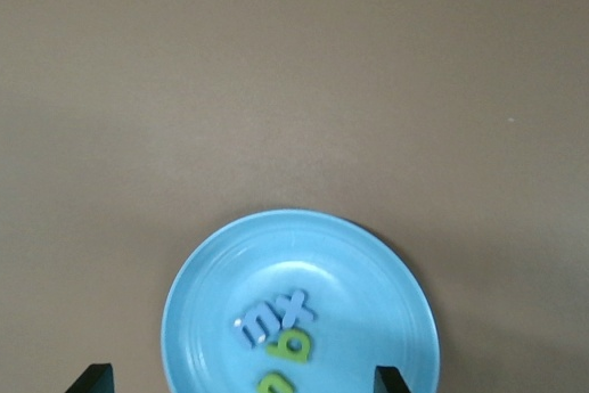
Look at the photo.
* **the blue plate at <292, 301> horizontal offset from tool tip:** 1.0 inches to the right
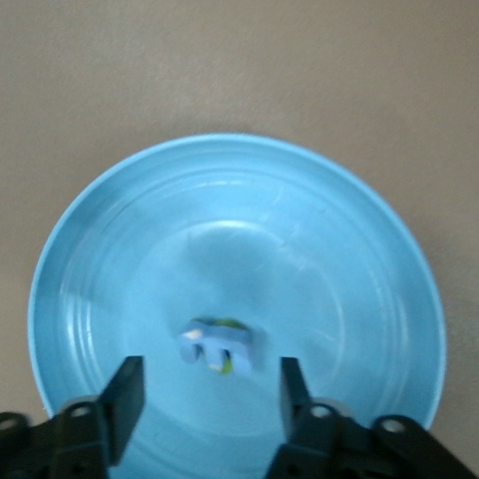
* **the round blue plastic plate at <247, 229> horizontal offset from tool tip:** 0.7 inches to the right
